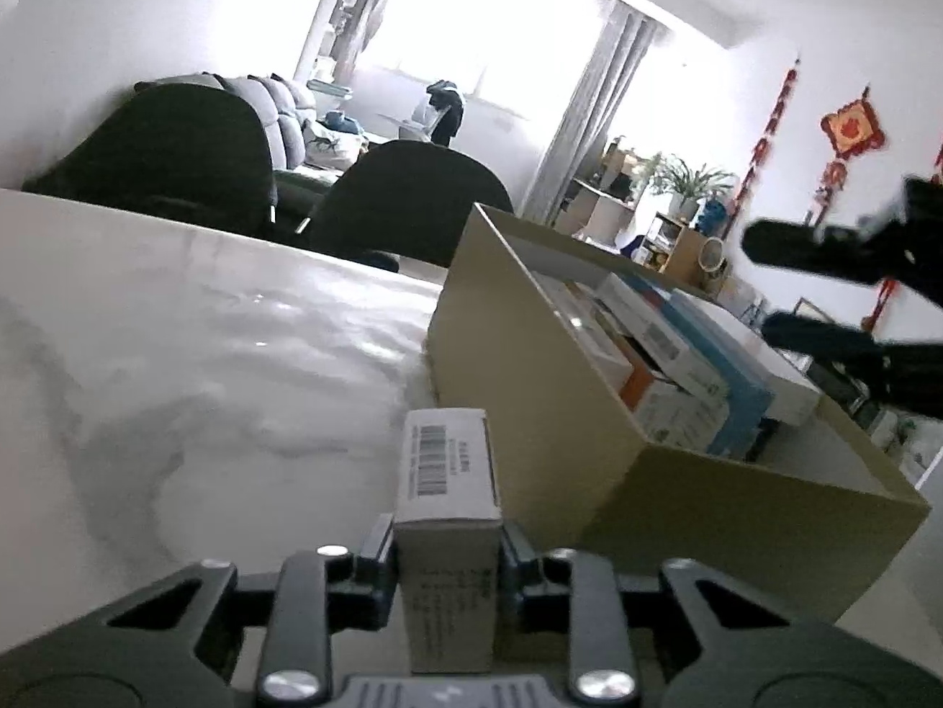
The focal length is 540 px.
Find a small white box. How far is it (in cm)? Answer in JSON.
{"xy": [446, 518], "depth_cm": 11.8}
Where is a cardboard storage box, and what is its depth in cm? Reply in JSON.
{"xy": [814, 522], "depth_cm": 17.4}
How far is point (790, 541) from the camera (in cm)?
17.9
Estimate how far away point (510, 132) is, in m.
4.371
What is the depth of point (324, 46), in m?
3.369
